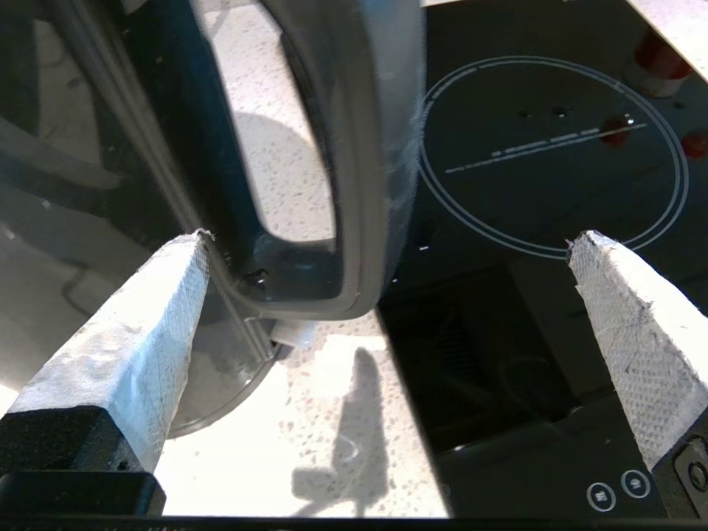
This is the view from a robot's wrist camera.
Prompt: Given point (x=372, y=265) and point (x=352, y=107), return the one farther from the camera.
Response: point (x=372, y=265)

Prompt: How far off is point (x=650, y=125) from whoever took this picture?
Response: 14.7 inches

Prompt: Checking: how far is point (x=287, y=495) from my camera right now?
Response: 9.5 inches

Prompt: How far away from the viewer does point (x=158, y=421) sit?
Response: 3.5 inches

